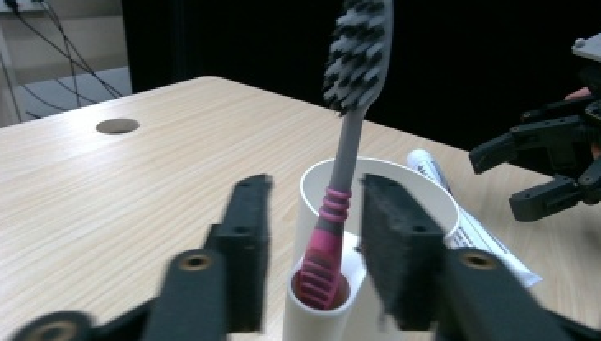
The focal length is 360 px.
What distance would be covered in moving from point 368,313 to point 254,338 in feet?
0.255

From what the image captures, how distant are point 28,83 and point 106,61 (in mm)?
338

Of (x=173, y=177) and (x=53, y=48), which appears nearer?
(x=173, y=177)

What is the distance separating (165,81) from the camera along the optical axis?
138.4cm

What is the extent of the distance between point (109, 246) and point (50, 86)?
5.161 ft

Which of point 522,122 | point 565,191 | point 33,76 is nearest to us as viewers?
point 565,191

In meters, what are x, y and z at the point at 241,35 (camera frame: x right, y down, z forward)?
(-0.190, -0.432, 1.146)

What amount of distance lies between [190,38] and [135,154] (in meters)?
1.026

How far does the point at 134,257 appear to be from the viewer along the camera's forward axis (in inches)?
9.77

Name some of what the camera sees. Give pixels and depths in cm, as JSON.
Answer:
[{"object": "narrow white holder", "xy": [313, 326], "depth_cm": 11.2}, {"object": "toothbrush", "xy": [349, 145], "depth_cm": 9.1}, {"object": "white cup", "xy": [423, 188], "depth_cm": 19.3}]

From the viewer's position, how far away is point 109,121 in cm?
43.8

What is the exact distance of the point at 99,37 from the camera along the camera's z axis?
1.561 metres

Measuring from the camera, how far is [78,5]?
144.2 centimetres

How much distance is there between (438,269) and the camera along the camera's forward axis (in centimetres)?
7.6

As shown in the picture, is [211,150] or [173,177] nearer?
[173,177]

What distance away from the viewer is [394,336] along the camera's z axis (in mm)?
182

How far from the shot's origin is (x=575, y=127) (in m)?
0.297

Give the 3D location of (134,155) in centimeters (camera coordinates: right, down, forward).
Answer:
(-17.6, -1.6, 37.2)
